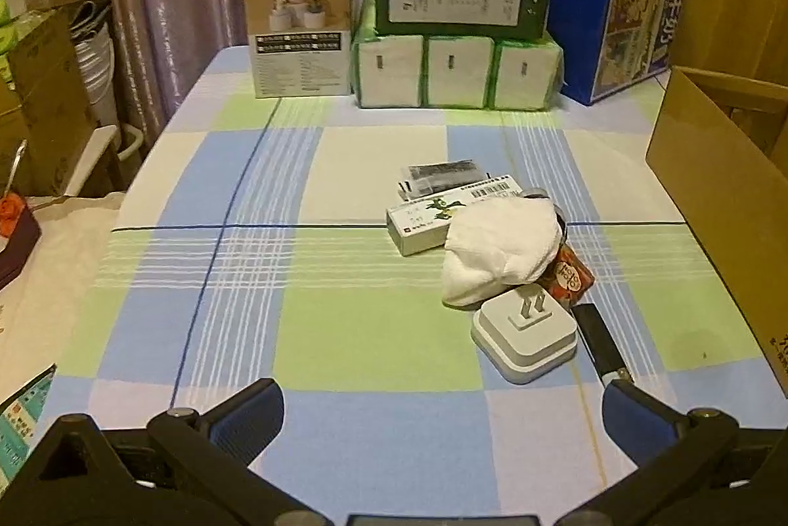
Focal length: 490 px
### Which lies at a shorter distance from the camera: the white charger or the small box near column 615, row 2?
The white charger.

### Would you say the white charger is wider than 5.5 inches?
No.

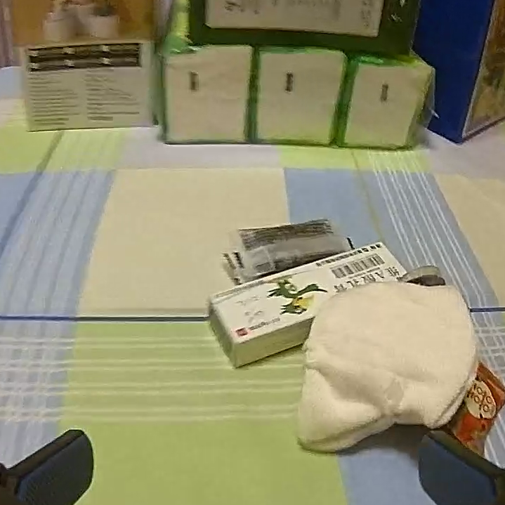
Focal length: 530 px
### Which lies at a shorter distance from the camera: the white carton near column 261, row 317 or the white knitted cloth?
The white knitted cloth.

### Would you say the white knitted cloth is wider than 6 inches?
No.

